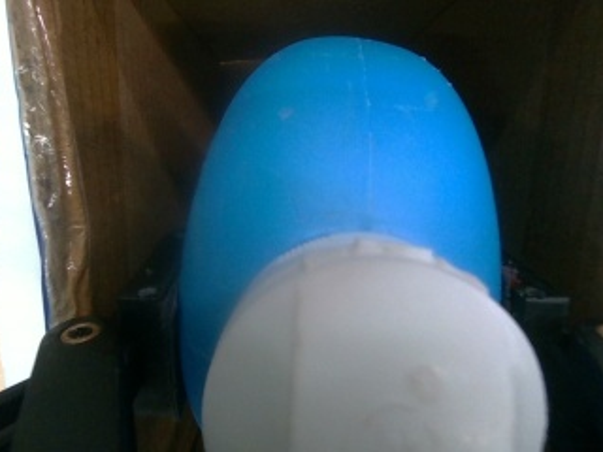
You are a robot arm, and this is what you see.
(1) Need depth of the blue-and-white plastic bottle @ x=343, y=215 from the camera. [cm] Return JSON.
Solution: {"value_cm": 6.8}
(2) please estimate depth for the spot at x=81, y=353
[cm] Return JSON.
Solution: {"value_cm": 6.3}
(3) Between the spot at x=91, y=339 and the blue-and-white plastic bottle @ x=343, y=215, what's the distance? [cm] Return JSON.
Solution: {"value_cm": 4.6}
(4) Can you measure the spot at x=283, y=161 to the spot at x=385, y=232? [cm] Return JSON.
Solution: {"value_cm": 2.1}
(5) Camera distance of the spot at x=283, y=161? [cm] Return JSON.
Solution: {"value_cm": 6.9}
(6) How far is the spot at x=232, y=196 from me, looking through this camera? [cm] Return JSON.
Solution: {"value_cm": 7.0}
